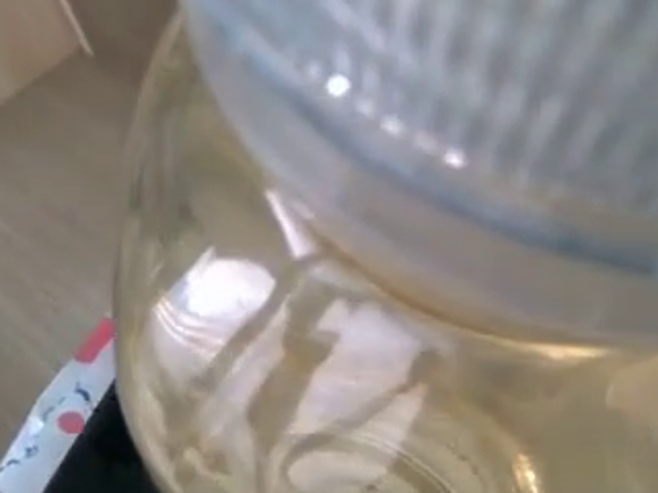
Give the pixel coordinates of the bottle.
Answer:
(515,335)

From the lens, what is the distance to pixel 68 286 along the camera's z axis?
0.54 meters

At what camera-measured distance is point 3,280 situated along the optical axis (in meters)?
0.56

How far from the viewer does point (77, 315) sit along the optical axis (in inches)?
20.46

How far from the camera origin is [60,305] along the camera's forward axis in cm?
52.8

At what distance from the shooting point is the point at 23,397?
1.550ft

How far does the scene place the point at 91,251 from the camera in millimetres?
566

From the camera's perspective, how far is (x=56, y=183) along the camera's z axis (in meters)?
0.63

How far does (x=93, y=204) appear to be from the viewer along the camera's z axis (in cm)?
60.7
